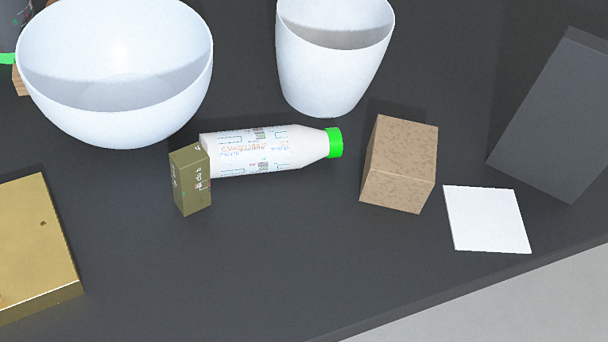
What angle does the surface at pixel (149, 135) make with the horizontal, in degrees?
73°.

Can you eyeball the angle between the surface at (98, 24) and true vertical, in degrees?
16°.

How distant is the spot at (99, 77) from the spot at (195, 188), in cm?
20.1 cm.

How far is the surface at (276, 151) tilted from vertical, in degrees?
44°.

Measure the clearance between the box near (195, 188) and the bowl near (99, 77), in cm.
3.7 cm.

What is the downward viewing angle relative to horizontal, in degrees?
51°.

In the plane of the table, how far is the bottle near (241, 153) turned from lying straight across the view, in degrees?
14°.

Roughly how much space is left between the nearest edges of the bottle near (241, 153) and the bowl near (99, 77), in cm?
1.7 cm.

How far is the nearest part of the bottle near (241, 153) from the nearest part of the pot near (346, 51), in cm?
3.2 cm.

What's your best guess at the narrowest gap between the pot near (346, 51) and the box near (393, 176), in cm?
4.0 cm.

